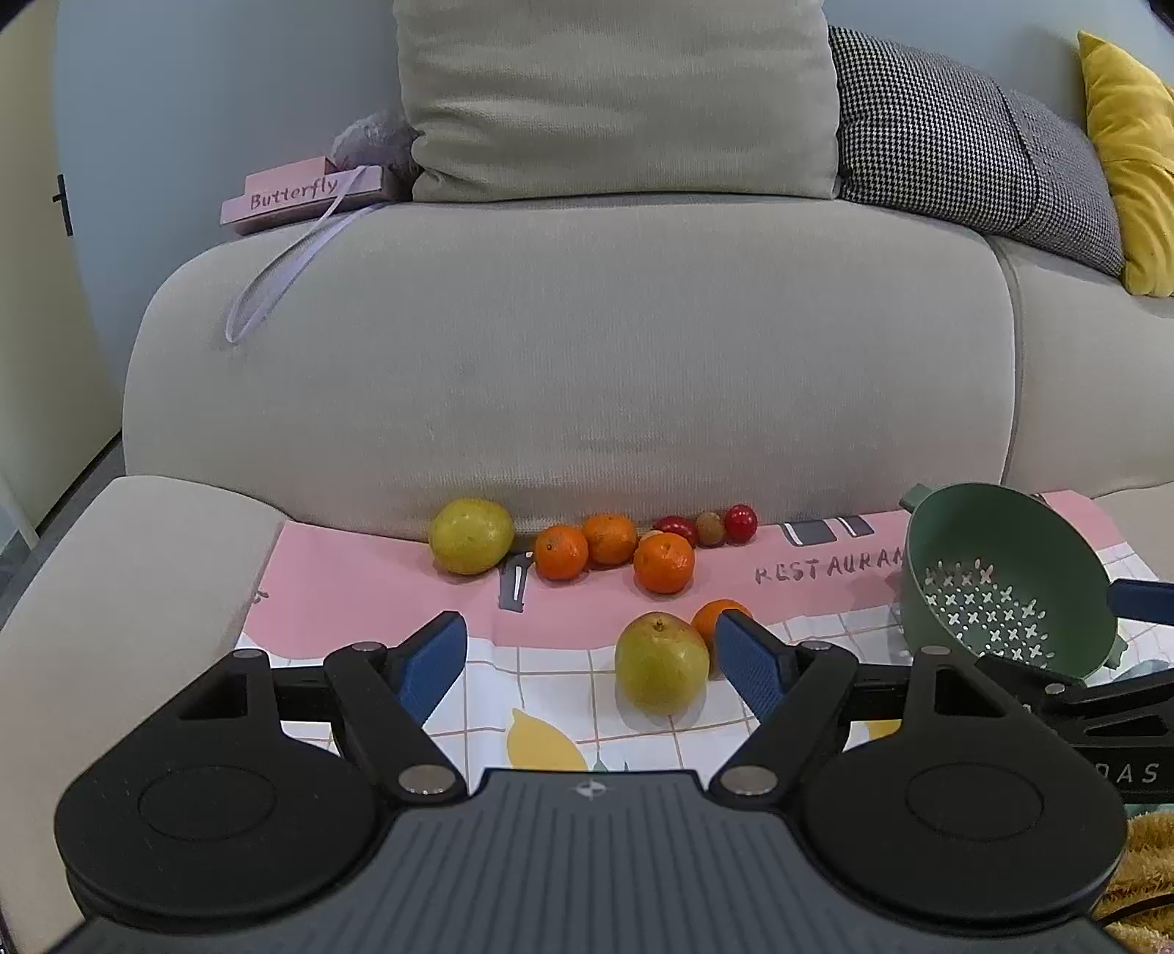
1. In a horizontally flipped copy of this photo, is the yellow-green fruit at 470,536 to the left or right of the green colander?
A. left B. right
B.
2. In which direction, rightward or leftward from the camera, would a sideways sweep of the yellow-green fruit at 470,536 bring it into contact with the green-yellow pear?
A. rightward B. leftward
A.
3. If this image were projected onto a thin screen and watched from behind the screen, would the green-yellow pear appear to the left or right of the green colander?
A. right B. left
A.
